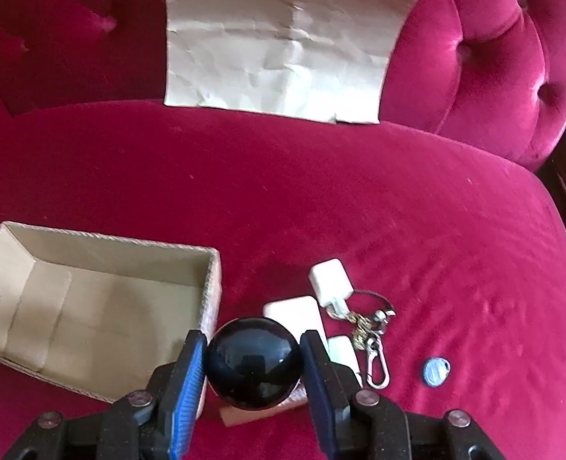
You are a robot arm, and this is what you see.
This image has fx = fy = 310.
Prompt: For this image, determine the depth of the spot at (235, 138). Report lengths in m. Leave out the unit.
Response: 0.376

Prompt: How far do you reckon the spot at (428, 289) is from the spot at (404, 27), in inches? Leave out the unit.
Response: 13.2

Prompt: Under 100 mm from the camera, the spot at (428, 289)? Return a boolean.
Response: false

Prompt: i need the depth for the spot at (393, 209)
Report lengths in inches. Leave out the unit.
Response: 13.3

